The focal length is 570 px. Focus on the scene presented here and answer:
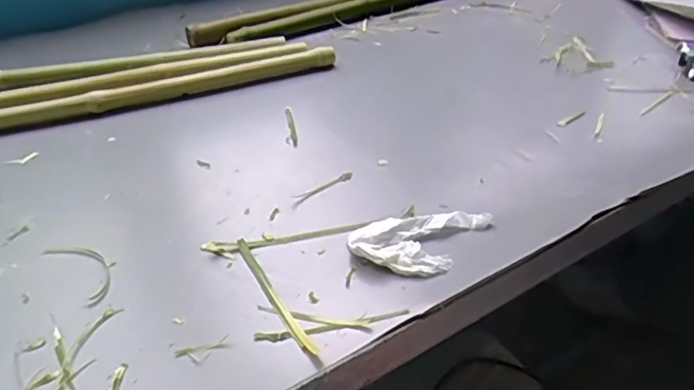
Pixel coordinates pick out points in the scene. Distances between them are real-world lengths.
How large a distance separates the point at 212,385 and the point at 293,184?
7.13 inches

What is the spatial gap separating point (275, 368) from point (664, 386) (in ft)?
3.549

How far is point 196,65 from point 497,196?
0.347 meters

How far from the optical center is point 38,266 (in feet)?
1.214

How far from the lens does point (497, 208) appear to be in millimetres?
389

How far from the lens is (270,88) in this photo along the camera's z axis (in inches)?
22.43

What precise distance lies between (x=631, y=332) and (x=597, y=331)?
0.212 ft

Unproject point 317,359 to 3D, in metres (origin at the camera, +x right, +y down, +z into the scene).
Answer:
(-0.015, 0.084, 0.290)

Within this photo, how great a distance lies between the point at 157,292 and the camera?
1.137 ft

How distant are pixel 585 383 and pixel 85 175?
1053 millimetres

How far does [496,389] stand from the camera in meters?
0.666

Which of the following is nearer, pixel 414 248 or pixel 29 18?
pixel 414 248

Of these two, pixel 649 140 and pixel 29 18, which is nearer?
pixel 649 140

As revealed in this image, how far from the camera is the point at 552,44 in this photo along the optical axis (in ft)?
2.077

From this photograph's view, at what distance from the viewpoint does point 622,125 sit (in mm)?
468

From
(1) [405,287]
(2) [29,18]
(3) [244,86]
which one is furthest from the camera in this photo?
(2) [29,18]

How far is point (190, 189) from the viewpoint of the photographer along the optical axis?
0.435m

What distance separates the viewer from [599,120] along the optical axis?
479 millimetres

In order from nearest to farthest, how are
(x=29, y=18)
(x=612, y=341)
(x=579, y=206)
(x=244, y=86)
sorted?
(x=579, y=206) < (x=244, y=86) < (x=29, y=18) < (x=612, y=341)

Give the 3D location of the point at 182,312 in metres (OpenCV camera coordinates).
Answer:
(-0.094, 0.068, 0.332)

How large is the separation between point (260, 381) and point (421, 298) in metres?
0.098

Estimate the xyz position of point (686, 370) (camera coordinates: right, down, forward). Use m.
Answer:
(0.669, 0.345, 1.097)

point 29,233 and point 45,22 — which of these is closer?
point 29,233
